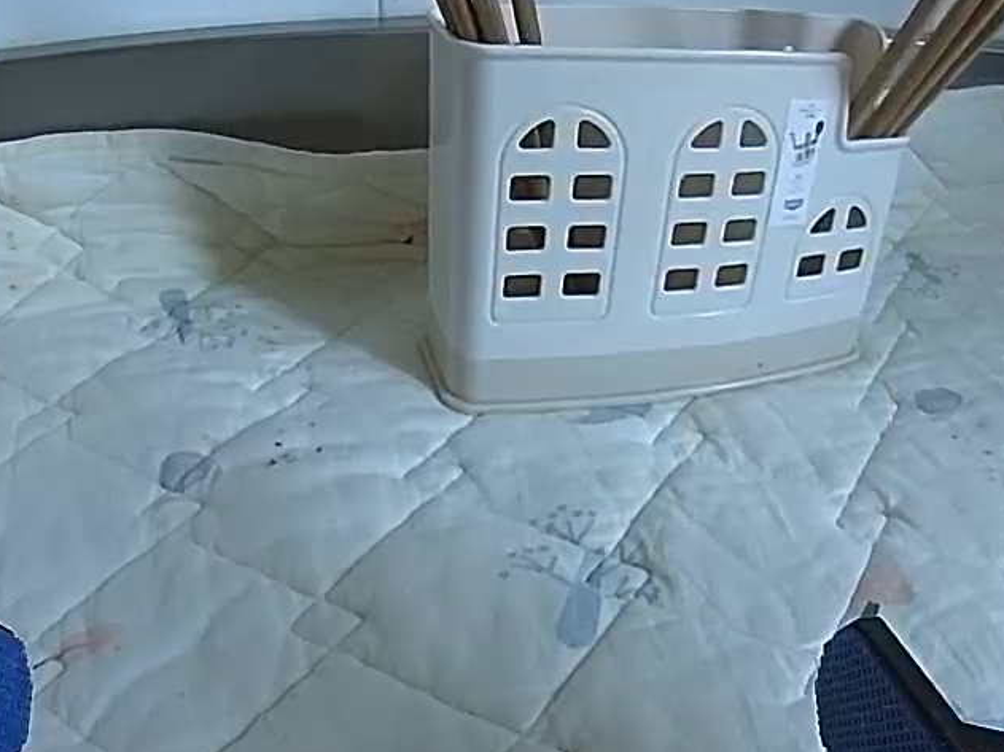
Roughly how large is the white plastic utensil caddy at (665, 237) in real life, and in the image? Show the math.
True span ~ 15.6 cm
Edge pixels: (665, 10), (665, 395)
Span in pixels = 395 - 10 = 385 px
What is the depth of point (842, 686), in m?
0.099
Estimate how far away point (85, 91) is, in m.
0.433
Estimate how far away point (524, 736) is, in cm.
24.8
